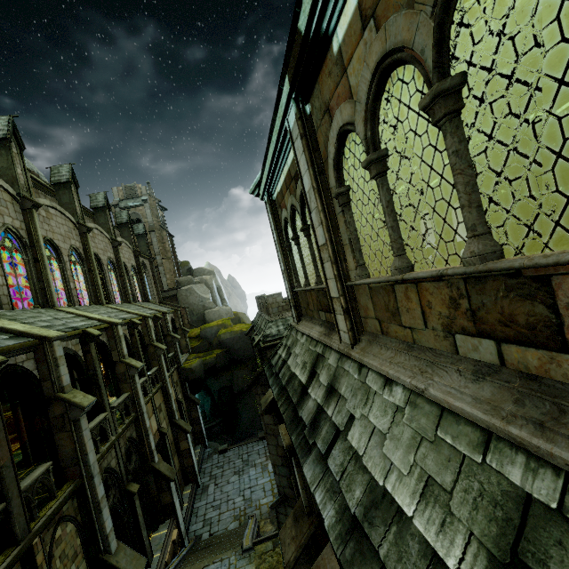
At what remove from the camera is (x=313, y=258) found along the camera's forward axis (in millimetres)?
5840

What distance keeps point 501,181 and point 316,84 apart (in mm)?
2841

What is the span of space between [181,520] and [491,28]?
1022 inches

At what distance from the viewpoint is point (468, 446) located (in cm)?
198

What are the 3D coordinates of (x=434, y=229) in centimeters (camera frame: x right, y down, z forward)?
(462, -169, 877)

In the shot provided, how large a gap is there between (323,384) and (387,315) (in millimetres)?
1958

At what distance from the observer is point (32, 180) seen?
23.0 m

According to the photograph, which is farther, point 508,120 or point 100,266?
point 100,266

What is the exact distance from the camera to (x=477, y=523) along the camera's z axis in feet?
5.72

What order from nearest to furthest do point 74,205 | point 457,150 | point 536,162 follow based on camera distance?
point 457,150, point 536,162, point 74,205

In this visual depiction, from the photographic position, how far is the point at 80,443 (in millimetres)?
10711

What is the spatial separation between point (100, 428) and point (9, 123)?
1758 centimetres

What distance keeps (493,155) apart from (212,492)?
87.3 ft

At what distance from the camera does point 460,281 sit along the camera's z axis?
7.20 ft

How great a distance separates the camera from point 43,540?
862 centimetres

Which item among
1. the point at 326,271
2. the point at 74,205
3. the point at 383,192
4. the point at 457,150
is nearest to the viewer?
the point at 457,150

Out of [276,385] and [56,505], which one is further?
[56,505]

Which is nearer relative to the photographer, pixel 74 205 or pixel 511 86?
pixel 511 86

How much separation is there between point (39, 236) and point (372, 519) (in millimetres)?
20747

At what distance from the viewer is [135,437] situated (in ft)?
52.7

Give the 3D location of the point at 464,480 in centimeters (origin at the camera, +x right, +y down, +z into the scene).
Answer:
(122, 133, 193)

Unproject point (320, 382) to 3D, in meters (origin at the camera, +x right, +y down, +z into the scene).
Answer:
(0.62, 1.69, 4.89)

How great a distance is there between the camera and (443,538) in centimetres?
190
